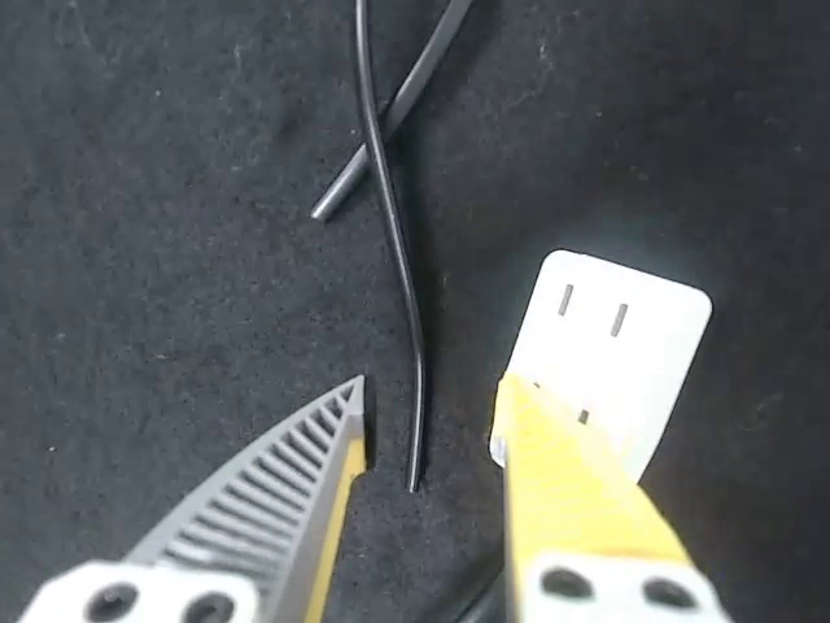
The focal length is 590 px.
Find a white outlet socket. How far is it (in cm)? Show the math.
Position in the image: (612, 331)
Endpoints: (522, 326), (678, 389)
Span in the image = √((678 - 522)² + (389 - 326)²) = 168 px
Physical span ≈ 3.3 cm
Depth = focal length · physical span / span in the image = 590 · 3.3 / 168 = 11.6 cm
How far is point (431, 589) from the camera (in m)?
0.149
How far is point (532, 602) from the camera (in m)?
0.072
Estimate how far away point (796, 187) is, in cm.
12.6
